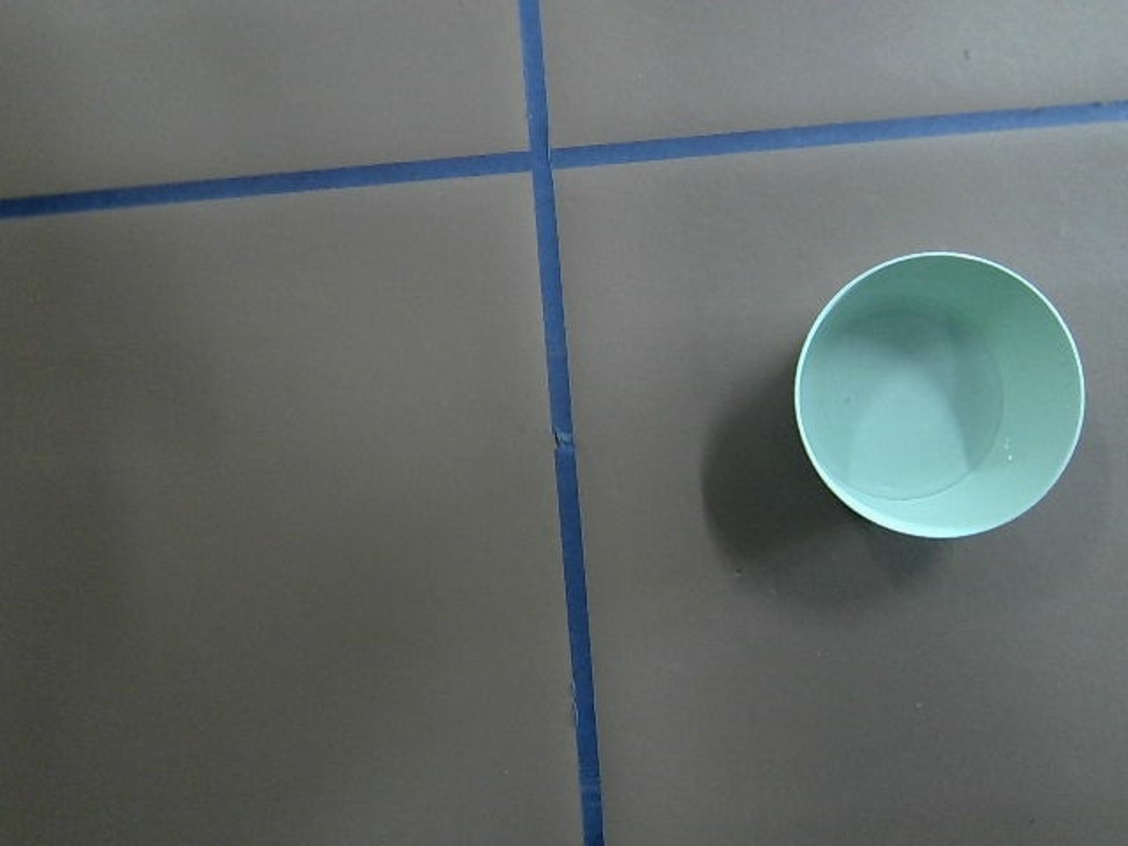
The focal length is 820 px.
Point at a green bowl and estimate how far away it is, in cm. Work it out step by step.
Location: (942, 383)
Opposite edges: (939, 252), (939, 536)
Span in pixels = 536 − 252 = 284 px
True span ≈ 12.1 cm
Depth = focal length × true span ÷ span in pixels = 820 × 12.1 ÷ 284 = 34.9 cm
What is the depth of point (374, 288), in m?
0.394
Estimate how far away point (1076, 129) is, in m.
0.389
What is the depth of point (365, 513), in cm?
39.3
